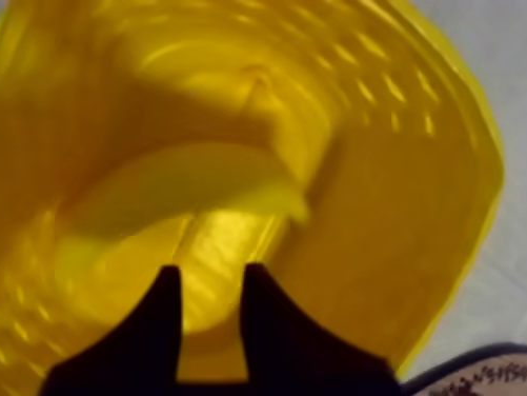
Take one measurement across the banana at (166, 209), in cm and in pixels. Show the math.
True span ≈ 13.6 cm
Opposite edges: (56, 248), (285, 167)
Span in the image = √((285 - 56)² + (248 - 167)²) = 243 px
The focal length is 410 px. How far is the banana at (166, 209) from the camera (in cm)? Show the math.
Distance = focal length × true span / span in the image = 410 × 13.6 / 243 = 22.9 cm
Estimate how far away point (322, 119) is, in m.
0.212
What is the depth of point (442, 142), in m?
0.147
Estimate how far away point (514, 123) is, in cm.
24.2
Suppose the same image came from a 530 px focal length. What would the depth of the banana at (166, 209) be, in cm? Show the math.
Distance = focal length × true span / span in the image = 530 × 13.6 / 243 = 29.7 cm
